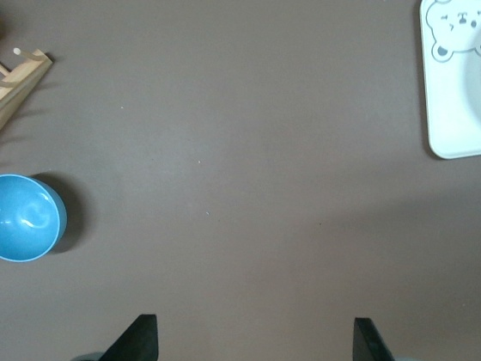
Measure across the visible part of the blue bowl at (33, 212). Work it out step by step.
Physical span ~ 12.7 cm
Opposite edges: (33, 179), (33, 260)
Apparent span = 260 - 179 = 81 px
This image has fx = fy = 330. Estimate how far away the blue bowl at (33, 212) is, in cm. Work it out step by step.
Depth = focal length * physical span / apparent span = 330 * 12.7 / 81 = 51.7 cm
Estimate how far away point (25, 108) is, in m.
0.53
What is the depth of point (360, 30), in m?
0.52
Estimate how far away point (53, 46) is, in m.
0.52
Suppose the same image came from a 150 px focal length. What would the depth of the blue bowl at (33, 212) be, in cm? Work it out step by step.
Depth = focal length * physical span / apparent span = 150 * 12.7 / 81 = 23.5 cm
